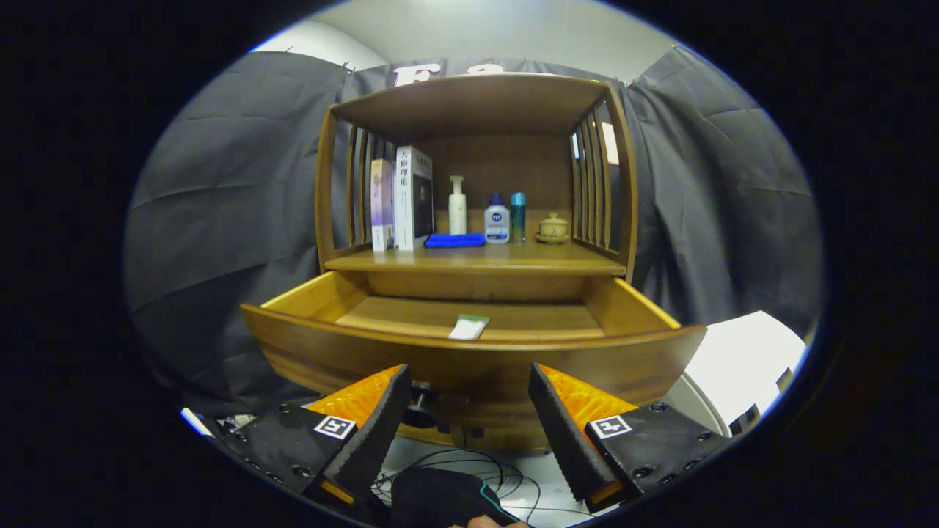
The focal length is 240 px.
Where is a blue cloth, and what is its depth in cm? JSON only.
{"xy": [438, 240], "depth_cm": 53.8}
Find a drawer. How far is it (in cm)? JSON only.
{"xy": [337, 332], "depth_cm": 17.2}
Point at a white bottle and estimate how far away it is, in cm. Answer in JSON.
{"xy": [458, 199], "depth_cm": 57.8}
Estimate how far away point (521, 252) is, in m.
0.47
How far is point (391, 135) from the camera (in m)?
0.56
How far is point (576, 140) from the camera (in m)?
0.50
